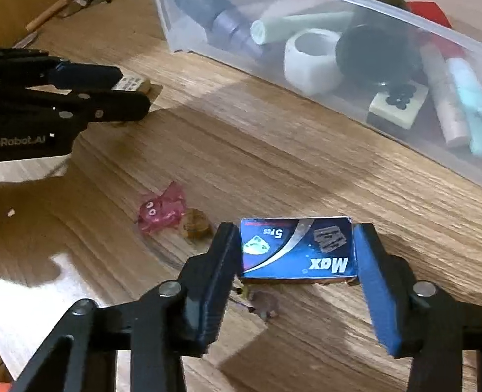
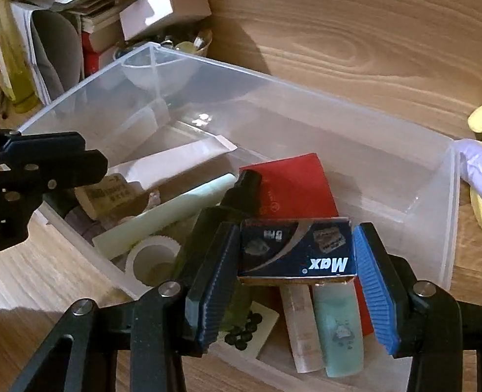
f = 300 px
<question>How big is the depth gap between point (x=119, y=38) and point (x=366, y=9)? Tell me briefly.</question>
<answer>That's about 2.8 in.</answer>
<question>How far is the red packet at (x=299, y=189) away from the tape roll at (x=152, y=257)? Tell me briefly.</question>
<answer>approx 4.0 in</answer>
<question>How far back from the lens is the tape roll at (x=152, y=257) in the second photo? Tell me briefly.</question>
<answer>I'd estimate 6.7 in.</answer>
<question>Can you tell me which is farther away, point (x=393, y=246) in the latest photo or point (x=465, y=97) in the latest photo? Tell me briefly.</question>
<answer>Point (x=465, y=97) in the latest photo is further.</answer>
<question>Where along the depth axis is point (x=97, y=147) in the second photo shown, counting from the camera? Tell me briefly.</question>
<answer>Maybe 9.1 in.</answer>
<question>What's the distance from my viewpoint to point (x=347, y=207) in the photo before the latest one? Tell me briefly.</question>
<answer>Approximately 5.3 in.</answer>
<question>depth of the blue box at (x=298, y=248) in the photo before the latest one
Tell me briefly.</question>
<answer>I'd estimate 4.7 in.</answer>
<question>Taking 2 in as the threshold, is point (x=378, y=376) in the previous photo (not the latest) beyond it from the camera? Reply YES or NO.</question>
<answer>YES.</answer>
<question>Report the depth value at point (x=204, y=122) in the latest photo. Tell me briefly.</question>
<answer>Roughly 10.3 in from the viewpoint.</answer>
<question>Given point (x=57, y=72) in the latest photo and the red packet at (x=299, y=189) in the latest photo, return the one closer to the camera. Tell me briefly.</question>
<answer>The red packet at (x=299, y=189) in the latest photo is in front.</answer>
